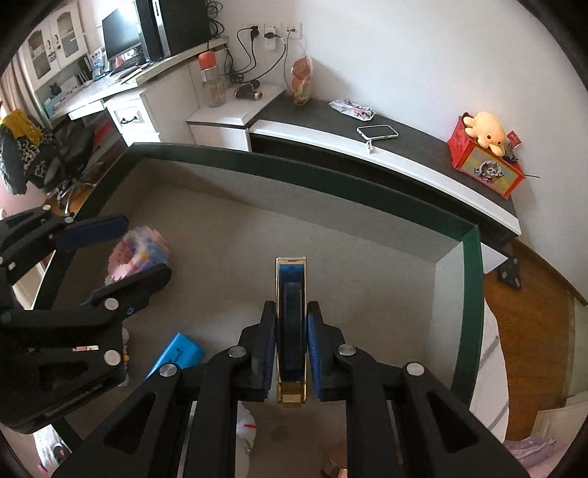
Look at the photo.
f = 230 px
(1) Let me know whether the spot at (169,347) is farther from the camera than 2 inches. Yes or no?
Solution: Yes
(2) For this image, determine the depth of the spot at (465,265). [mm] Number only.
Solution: 109
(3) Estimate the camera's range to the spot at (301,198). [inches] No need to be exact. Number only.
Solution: 6
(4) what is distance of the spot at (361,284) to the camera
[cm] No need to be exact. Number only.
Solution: 15
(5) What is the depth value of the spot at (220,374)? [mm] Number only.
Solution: 62
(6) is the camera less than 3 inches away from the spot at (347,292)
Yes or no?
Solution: No
